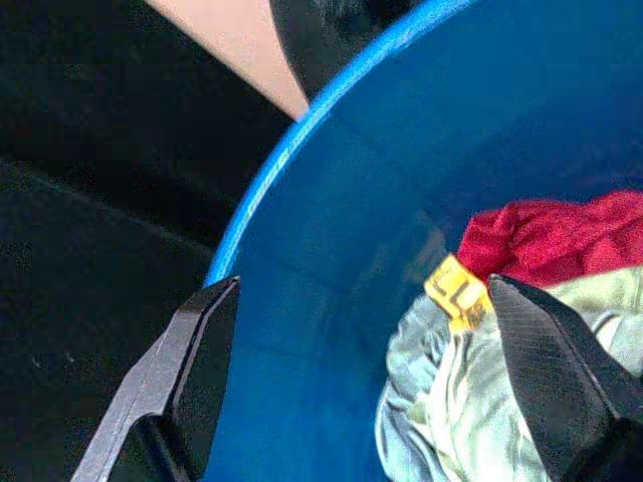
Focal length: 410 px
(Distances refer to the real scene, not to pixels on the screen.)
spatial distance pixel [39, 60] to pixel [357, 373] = 274 mm.
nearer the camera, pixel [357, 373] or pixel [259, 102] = Pixel [357, 373].
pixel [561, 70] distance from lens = 179 mm.
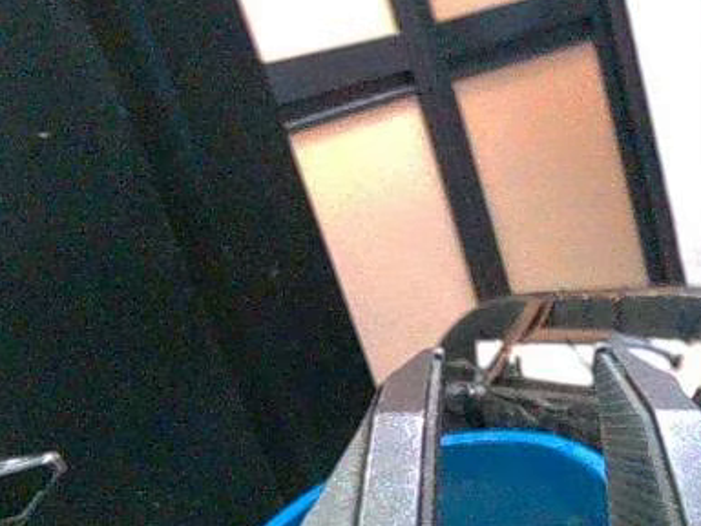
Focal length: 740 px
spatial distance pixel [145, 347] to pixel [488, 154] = 619 mm.
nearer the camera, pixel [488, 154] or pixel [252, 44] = Pixel [252, 44].
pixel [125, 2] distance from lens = 624 mm.
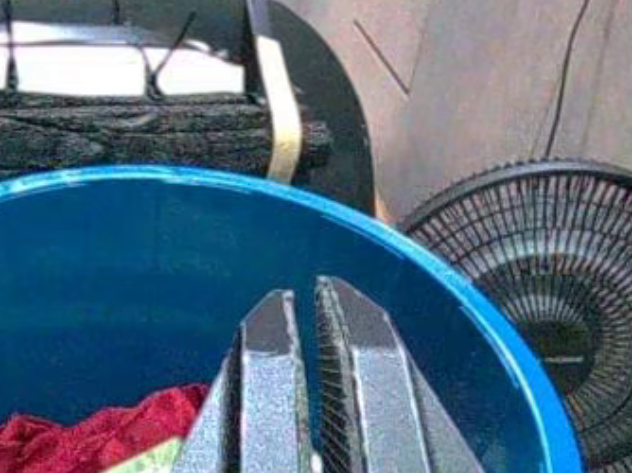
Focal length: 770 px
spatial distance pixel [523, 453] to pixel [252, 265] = 179 mm.
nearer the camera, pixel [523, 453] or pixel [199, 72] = Pixel [523, 453].
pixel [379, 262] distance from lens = 394 mm.
